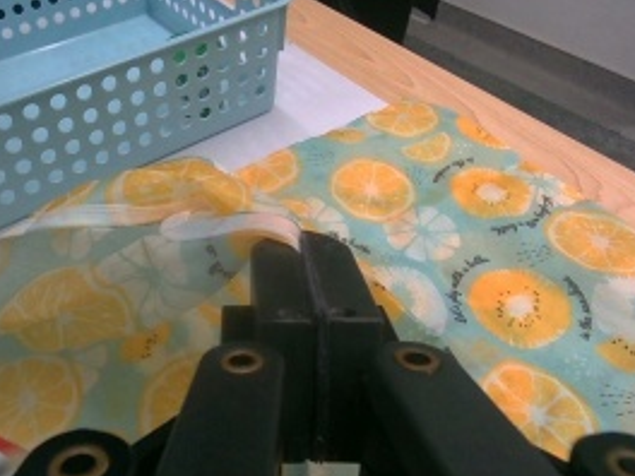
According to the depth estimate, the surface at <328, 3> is 1451 mm from the camera.
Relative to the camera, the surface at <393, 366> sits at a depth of 73 mm.
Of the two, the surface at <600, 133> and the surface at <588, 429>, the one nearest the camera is the surface at <588, 429>.
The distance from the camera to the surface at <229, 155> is 349 mm.
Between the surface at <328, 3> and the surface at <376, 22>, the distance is 157 mm.
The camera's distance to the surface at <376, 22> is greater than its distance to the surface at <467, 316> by 1125 mm.
